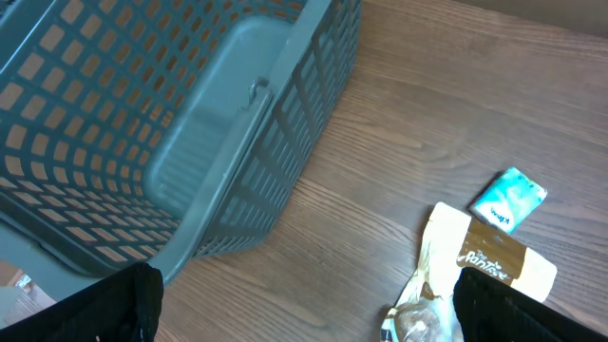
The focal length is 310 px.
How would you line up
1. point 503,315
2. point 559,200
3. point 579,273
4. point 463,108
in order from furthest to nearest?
1. point 463,108
2. point 559,200
3. point 579,273
4. point 503,315

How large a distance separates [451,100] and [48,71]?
50.9 cm

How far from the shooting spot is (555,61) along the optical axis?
1.460 ft

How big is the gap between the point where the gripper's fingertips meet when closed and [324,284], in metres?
0.348

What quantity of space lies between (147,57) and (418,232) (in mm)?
439

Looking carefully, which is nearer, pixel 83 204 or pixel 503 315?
pixel 503 315

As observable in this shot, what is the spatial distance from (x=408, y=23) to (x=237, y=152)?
0.449 metres

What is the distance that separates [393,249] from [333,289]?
0.097 meters

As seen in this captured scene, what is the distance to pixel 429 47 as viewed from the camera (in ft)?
1.601

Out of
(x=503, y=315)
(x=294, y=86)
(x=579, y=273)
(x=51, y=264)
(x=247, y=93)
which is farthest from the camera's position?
(x=247, y=93)

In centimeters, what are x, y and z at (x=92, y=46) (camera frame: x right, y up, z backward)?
(-24.7, 14.6, -35.5)

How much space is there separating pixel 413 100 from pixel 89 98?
0.438 metres

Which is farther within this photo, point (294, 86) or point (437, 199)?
point (437, 199)

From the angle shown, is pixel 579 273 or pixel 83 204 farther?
pixel 579 273

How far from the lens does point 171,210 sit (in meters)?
0.466

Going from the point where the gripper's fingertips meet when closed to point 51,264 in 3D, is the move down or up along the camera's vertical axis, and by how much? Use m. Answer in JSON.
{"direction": "down", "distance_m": 0.025}

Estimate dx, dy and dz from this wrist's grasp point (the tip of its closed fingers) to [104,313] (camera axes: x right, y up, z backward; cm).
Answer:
(-4.7, 0.0, 2.3)

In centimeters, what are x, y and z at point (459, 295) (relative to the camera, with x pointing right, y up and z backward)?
(4.7, -3.8, -9.3)

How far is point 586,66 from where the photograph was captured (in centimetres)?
43.4

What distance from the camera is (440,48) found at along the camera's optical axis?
48.4cm

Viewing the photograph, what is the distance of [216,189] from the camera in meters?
0.185

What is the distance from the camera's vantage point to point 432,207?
0.421 metres

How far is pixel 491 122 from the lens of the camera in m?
0.438

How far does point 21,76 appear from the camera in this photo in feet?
1.011

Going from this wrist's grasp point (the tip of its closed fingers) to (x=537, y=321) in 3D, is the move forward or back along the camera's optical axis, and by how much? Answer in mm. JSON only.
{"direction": "back", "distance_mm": 32}

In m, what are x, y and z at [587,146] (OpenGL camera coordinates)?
(0.375, 0.033, -0.405)

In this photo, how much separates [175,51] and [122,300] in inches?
17.88
